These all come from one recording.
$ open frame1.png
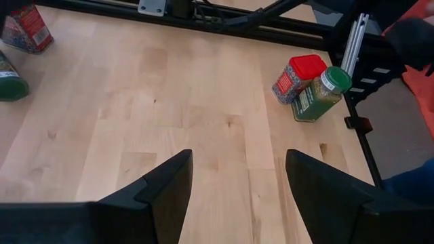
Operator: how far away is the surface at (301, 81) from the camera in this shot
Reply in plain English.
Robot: The camera is separated from the surface at (301, 81) by 36.7cm.
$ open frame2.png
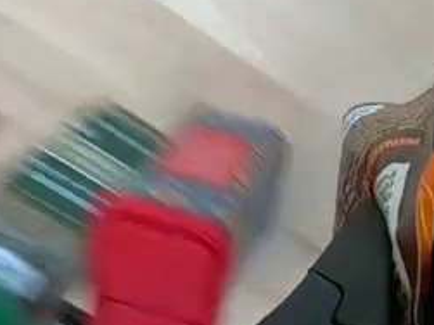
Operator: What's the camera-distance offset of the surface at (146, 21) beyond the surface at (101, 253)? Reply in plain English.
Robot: The distance from the camera to the surface at (146, 21) exceeds that to the surface at (101, 253) by 4.6cm.
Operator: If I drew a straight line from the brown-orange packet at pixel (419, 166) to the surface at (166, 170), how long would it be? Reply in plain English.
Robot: The brown-orange packet at pixel (419, 166) and the surface at (166, 170) are 12.6cm apart.
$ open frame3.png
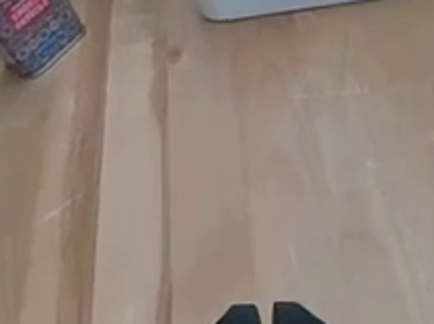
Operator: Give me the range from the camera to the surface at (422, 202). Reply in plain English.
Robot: The estimated depth of the surface at (422, 202) from the camera is 34.5cm.
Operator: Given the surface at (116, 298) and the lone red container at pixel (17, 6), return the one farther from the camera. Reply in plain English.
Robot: Depth comparison of the surface at (116, 298) and the lone red container at pixel (17, 6): the farther is the lone red container at pixel (17, 6).
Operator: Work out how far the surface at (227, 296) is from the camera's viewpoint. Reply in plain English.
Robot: From the viewpoint of this photo, the surface at (227, 296) is 34.4cm away.
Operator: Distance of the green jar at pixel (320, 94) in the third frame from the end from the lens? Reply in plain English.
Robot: The green jar at pixel (320, 94) in the third frame from the end sits 34.6cm from the camera.
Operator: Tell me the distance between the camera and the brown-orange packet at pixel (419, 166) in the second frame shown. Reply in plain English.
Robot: The distance between the lens and the brown-orange packet at pixel (419, 166) in the second frame shown is 9.3cm.
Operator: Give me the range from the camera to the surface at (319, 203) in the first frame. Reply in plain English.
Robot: The estimated depth of the surface at (319, 203) in the first frame from the camera is 7.8cm.
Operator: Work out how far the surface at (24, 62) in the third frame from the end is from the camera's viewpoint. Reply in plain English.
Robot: The image puts the surface at (24, 62) in the third frame from the end at a depth of 35.2cm.
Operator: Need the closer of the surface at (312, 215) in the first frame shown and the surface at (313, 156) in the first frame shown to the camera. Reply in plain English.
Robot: Of the surface at (312, 215) in the first frame shown and the surface at (313, 156) in the first frame shown, the shallower in depth is the surface at (312, 215) in the first frame shown.
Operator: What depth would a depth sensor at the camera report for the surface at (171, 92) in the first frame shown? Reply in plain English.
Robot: The distance from the camera to the surface at (171, 92) in the first frame shown is 38.2cm.
